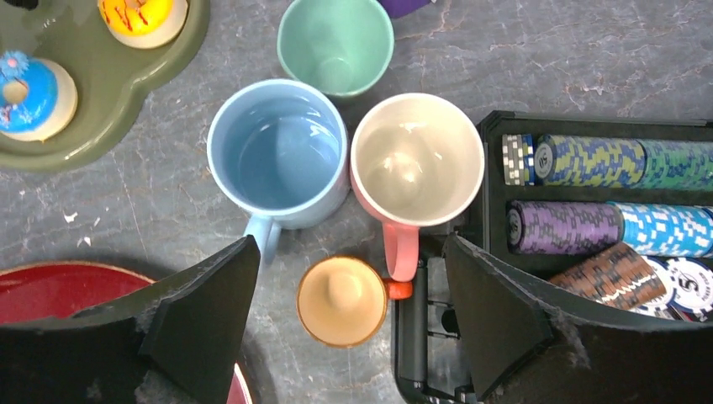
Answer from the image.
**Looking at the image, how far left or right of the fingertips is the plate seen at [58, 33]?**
Left 26cm

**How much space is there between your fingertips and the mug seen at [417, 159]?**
17cm

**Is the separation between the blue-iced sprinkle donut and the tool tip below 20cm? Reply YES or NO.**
NO

